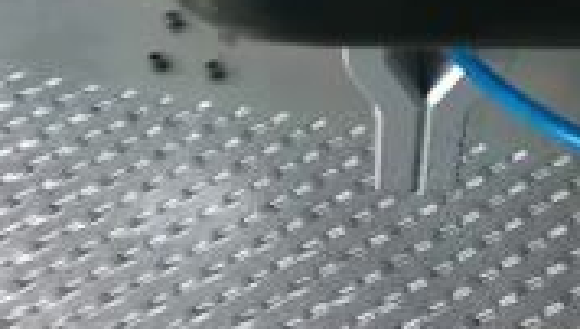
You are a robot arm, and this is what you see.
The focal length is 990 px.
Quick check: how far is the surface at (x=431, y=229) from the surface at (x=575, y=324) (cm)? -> about 7.6 cm
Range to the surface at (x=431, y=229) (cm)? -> about 45.6 cm
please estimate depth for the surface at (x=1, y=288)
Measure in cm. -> about 45.1 cm
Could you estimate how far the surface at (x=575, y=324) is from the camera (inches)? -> about 16.7 in
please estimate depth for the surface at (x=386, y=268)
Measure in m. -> about 0.449 m
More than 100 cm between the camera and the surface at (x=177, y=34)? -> no
